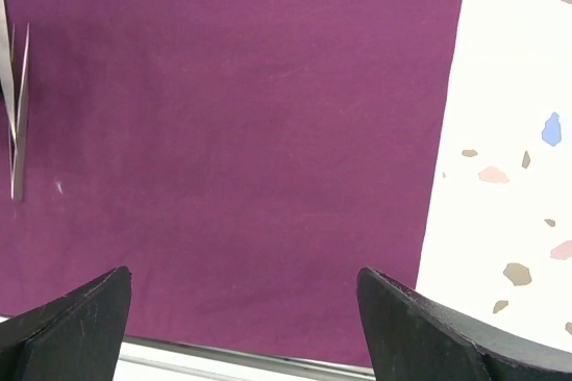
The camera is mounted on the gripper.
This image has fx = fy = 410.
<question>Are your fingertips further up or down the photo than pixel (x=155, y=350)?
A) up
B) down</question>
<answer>A</answer>
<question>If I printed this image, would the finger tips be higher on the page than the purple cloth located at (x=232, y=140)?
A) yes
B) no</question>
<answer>B</answer>
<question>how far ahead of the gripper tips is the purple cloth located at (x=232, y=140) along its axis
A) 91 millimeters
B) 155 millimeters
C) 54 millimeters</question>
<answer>B</answer>
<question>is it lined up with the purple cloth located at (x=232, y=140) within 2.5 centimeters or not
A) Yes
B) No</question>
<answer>B</answer>
